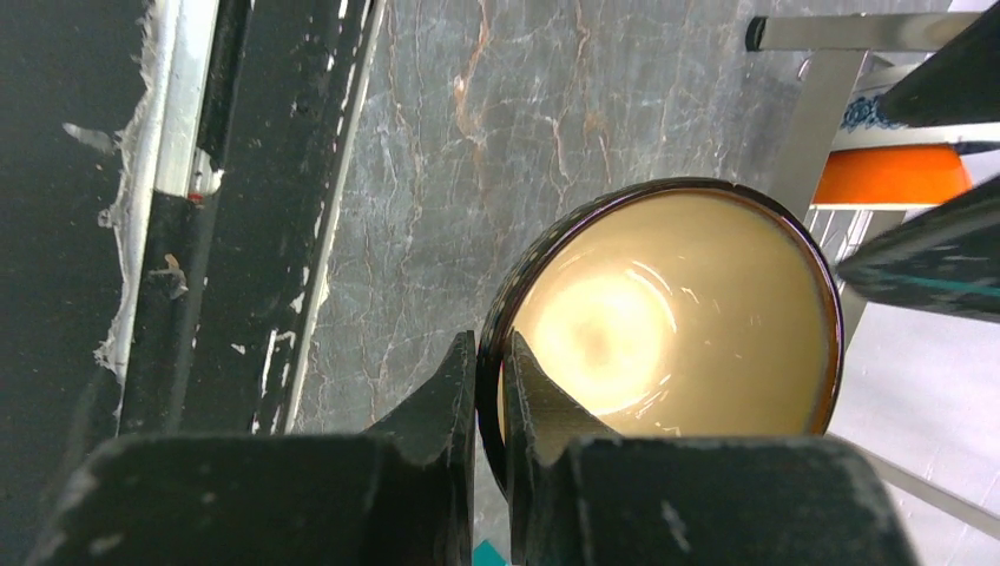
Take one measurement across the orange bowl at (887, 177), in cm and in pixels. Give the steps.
Physical size: about 3.9 cm
Edges: (890, 148), (892, 209)
Apparent size = sqrt((892 - 890)^2 + (209 - 148)^2) = 61 px
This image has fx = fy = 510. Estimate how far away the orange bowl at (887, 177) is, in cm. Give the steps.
Depth = focal length * physical size / apparent size = 510 * 3.9 / 61 = 32.6 cm
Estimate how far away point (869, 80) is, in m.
0.345
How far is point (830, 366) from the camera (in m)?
0.153
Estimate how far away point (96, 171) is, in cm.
15.2
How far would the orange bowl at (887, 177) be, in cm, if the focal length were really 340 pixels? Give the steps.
Depth = focal length * physical size / apparent size = 340 * 3.9 / 61 = 21.7 cm
